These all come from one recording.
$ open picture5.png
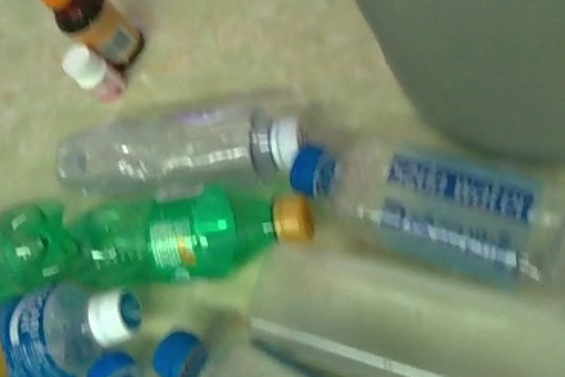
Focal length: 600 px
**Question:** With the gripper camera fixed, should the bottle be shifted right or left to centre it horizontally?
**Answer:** right

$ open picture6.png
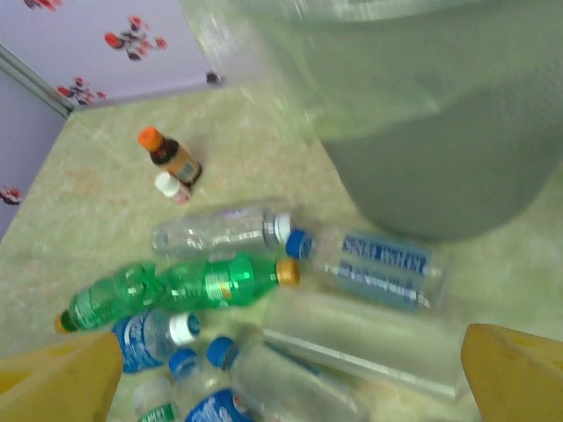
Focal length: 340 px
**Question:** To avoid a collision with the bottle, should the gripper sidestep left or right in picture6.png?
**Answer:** right

